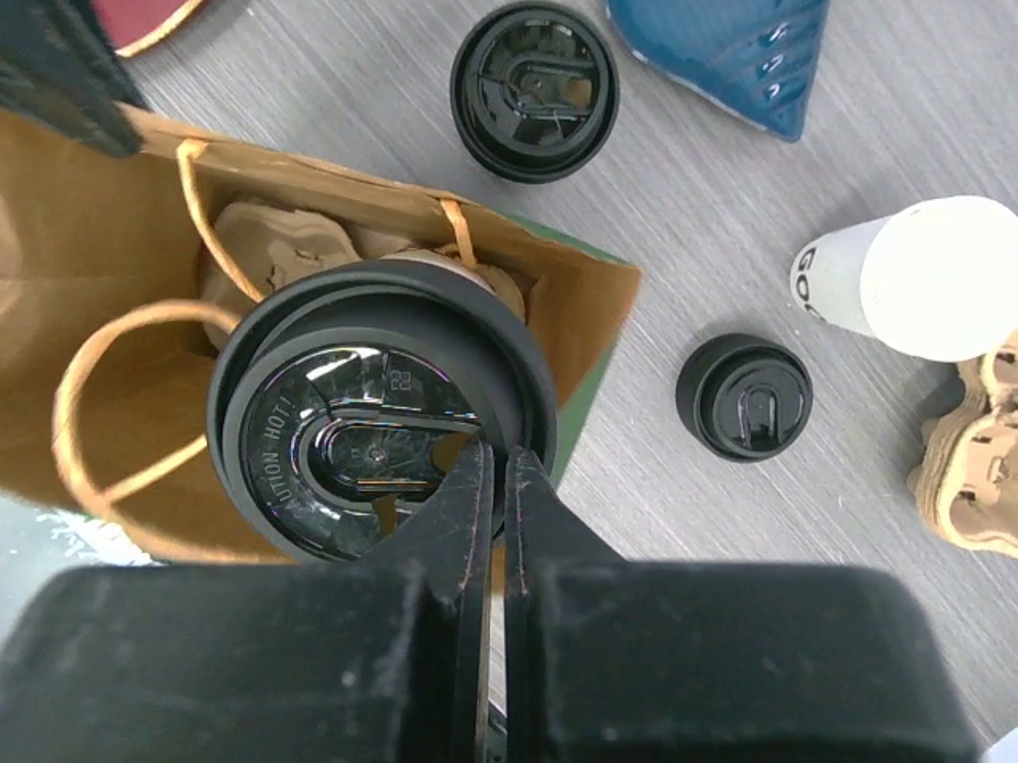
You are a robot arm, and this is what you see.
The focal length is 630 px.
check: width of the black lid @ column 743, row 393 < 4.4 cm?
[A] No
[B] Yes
A
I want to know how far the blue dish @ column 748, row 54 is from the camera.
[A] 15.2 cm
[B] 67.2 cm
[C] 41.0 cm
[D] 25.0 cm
C
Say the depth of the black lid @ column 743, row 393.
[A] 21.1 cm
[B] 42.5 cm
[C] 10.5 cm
B
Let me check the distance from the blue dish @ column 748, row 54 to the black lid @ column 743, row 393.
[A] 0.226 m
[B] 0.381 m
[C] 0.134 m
A
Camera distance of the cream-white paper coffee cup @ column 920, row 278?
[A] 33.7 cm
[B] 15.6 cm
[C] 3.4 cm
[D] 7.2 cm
A
